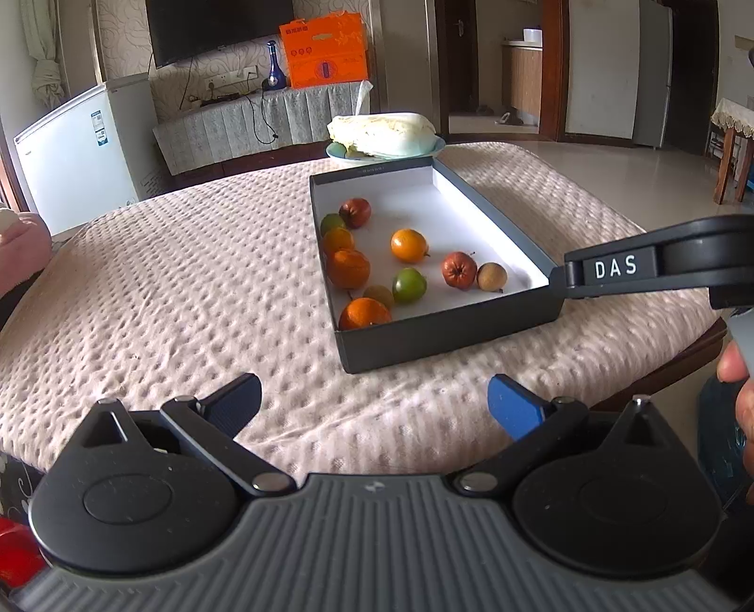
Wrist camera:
Planning a pinch grasp on the red fruit seen at (459, 269): how wide is it?
0.03 m.
Which is nearer in depth, the red fruit seen at (459, 269) or the white fridge seen at (90, 158)?
The red fruit.
I want to know how far the blue bottle seen at (276, 81) is from the camera.
1.71 m.
